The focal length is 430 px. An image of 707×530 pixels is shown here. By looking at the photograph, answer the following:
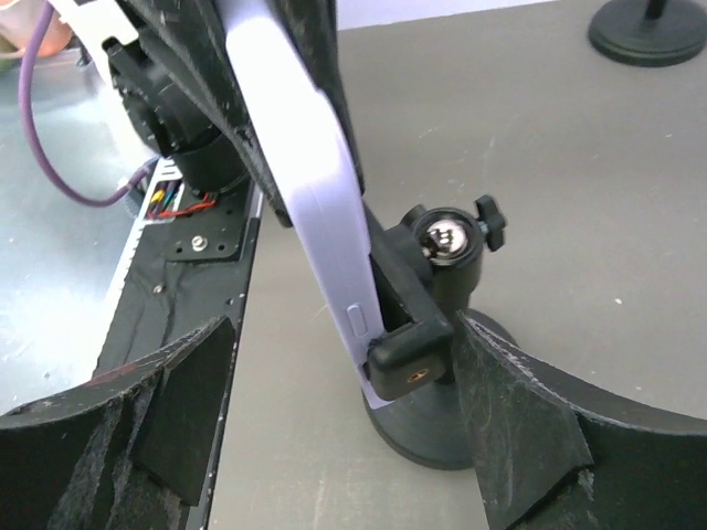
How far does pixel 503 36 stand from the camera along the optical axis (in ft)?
1.623

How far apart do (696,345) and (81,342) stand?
463 mm

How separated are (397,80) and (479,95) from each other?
95 mm

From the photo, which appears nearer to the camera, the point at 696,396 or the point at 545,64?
the point at 696,396

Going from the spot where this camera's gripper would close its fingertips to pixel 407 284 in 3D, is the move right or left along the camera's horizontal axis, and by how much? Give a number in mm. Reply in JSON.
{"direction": "right", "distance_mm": 19}

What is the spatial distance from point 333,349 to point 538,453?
0.252 metres

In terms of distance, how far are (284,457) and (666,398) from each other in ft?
0.823

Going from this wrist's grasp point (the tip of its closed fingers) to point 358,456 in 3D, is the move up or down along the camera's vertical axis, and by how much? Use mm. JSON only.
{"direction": "down", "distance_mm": 103}

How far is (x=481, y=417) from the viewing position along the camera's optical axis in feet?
0.369

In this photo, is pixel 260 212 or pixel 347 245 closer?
pixel 347 245

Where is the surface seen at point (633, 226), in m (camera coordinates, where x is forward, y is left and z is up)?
(0.341, -0.223, 0.033)

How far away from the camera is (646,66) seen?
1.415ft

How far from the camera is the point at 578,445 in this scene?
6.6 centimetres

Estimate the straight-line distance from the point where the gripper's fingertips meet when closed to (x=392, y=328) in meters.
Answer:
0.025

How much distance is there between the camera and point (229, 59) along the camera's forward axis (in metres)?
0.087

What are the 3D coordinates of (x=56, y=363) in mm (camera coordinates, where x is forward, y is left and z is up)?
(350, 243, -78)

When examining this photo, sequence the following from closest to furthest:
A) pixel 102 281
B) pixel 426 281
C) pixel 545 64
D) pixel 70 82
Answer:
pixel 426 281 < pixel 102 281 < pixel 545 64 < pixel 70 82

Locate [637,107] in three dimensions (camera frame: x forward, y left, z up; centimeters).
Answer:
(40.5, -27.0, 15.3)

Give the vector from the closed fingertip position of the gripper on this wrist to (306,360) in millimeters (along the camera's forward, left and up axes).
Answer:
(175, 31, -49)

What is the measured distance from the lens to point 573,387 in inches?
3.50

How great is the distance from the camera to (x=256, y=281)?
0.369 m

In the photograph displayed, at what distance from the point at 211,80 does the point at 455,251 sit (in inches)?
3.87

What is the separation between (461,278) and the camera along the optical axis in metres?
0.158

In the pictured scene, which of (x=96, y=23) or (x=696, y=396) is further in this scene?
(x=96, y=23)

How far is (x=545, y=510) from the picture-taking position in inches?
3.05

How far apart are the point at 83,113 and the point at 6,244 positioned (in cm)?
20.6

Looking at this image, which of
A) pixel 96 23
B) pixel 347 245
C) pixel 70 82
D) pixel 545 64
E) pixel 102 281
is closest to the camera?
pixel 347 245
